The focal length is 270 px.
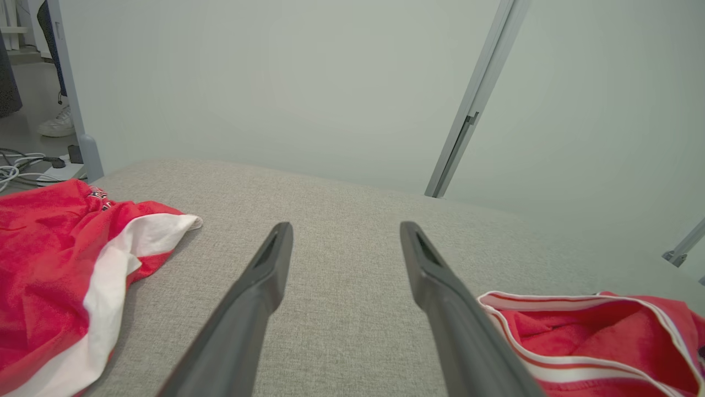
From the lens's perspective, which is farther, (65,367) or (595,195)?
(595,195)

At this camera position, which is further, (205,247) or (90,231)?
(205,247)

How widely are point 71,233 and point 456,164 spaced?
2.583 feet

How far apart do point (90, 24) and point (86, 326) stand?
2.456 ft

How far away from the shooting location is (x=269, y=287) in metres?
0.079

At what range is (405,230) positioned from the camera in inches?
3.87

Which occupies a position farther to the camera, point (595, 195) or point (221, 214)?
point (595, 195)

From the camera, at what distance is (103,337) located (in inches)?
6.03

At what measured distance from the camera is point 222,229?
285mm

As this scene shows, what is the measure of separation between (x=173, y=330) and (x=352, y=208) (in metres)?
0.250

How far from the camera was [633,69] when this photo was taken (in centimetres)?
63.4

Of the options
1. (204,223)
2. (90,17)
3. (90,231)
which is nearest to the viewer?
(90,231)

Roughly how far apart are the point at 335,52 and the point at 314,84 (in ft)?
0.275

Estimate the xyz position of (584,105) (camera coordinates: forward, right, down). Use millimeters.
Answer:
(684, 617, -279)

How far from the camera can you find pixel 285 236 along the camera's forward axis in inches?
3.73

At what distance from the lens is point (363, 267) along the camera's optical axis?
0.906ft

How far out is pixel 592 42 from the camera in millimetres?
608

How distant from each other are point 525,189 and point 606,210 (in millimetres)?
307

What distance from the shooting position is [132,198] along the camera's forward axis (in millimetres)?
312

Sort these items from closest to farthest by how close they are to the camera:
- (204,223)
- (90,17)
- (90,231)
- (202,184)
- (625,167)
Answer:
(90,231) → (204,223) → (202,184) → (90,17) → (625,167)

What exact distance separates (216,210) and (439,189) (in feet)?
2.169

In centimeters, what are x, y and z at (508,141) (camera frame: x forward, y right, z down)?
(73.9, 43.6, -19.1)

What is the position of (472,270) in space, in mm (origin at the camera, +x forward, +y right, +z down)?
(310, 140, 69)
